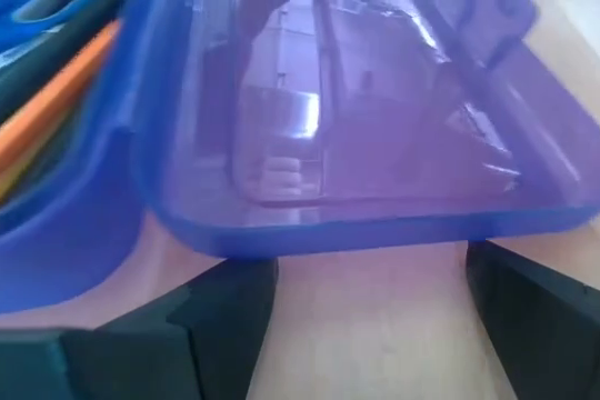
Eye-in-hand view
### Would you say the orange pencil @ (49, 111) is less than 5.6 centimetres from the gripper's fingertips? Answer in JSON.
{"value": false}

